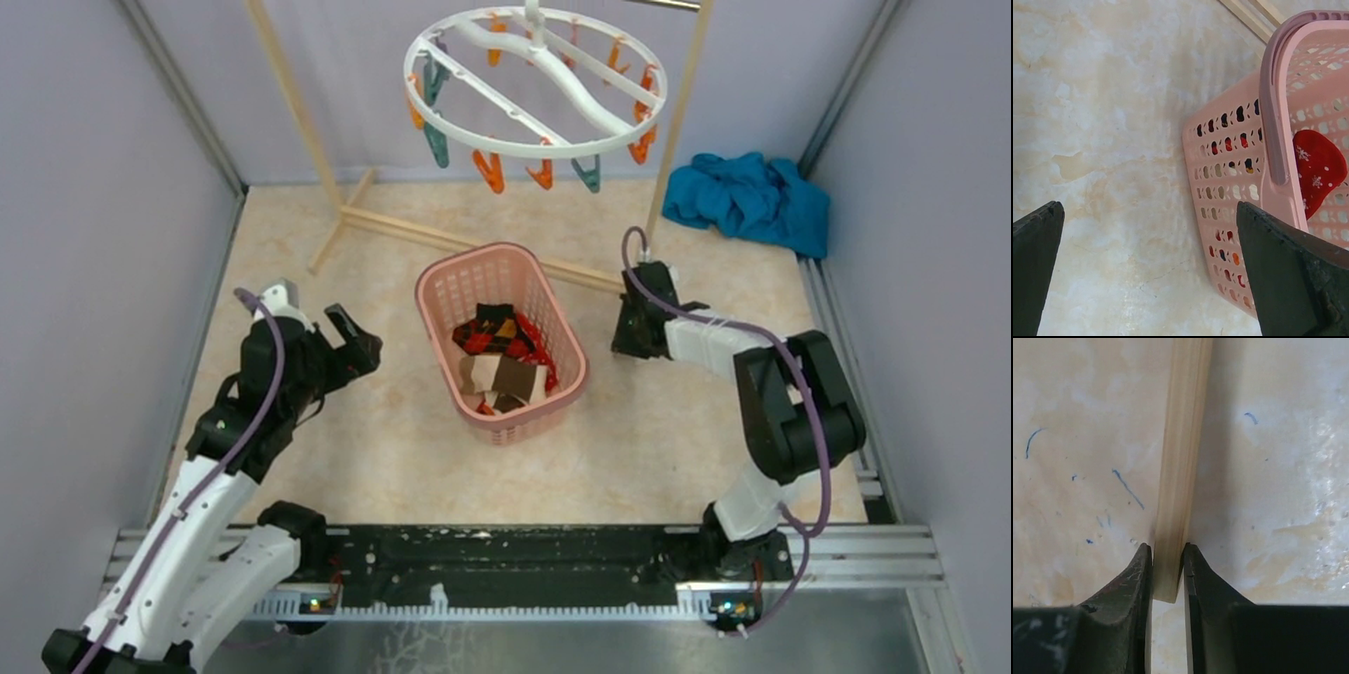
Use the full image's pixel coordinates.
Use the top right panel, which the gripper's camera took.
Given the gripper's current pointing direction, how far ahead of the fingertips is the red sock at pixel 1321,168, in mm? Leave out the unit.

144

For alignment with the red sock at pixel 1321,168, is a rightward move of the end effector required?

yes

